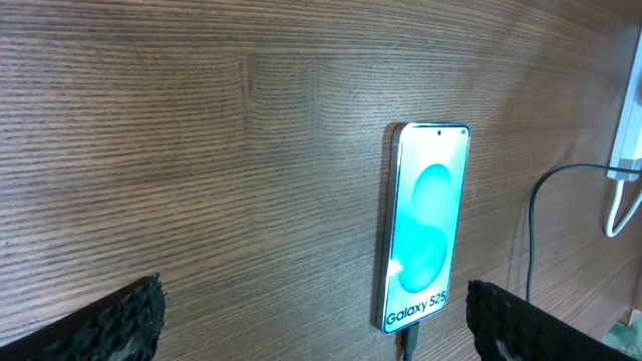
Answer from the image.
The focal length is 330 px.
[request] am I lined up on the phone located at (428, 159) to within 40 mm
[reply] No.
